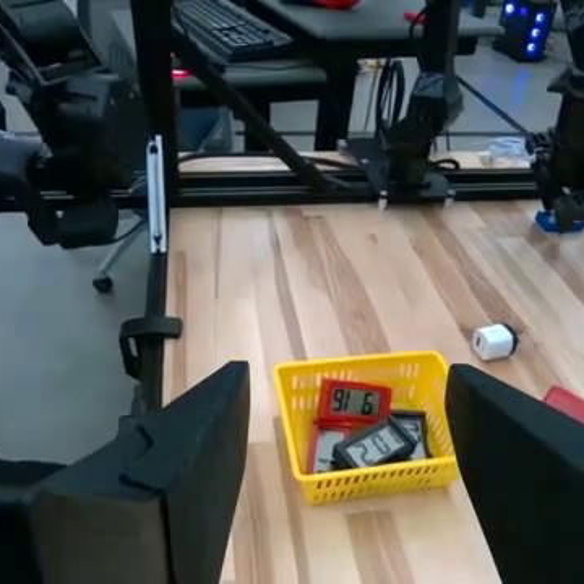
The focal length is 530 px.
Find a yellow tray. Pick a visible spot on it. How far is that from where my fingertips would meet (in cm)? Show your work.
Where the fingertips would meet: at (353, 385), depth: about 10.9 cm
Yellow tray: at (409, 372), depth: about 47.7 cm
Ahead = object depth - fingertip depth = 47.7 - 10.9 = 36.8 cm
Right of the fingertips: about 8.7 cm
Down from the fingertips: about 5.1 cm
Straight-line distance = sqrt(ahead^2 + right^2 + down^2) = sqrt(36.8^2 + 8.7^2 + 5.1^2) = 38.2 cm
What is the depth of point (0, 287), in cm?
196.4
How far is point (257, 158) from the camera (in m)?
0.869
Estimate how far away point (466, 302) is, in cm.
62.6
